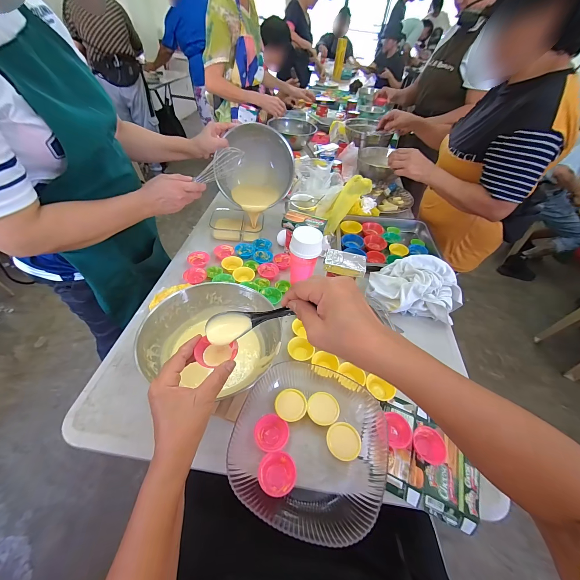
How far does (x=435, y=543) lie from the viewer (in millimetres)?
484

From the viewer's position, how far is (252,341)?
0.536 metres

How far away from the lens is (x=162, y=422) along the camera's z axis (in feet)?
0.949

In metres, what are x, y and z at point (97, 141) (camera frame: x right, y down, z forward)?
(-0.356, -0.274, 0.485)

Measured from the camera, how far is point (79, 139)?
46.5 cm

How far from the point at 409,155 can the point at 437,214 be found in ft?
1.028

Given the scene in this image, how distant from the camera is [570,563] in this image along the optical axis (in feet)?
0.713

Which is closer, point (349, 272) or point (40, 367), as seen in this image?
point (349, 272)

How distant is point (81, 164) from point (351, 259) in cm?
56.9

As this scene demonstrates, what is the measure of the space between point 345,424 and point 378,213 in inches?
28.45

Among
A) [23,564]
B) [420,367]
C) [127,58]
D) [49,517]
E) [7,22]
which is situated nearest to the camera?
[420,367]

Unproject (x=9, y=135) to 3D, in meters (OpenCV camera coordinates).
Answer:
(-0.435, -0.240, 0.407)

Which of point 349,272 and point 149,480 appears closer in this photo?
point 149,480

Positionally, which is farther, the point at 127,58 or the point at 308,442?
the point at 127,58

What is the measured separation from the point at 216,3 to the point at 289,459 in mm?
1496

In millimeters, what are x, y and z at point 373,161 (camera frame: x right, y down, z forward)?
(371, -575, 1173)

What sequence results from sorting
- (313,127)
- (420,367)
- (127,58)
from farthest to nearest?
(127,58)
(313,127)
(420,367)

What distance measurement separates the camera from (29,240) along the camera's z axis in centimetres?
45.6

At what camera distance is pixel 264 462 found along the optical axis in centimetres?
40.5

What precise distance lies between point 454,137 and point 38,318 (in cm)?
209.5

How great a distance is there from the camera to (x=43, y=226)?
0.456 metres

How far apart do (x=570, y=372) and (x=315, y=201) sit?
1.779 m

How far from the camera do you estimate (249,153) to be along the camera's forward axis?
0.807m
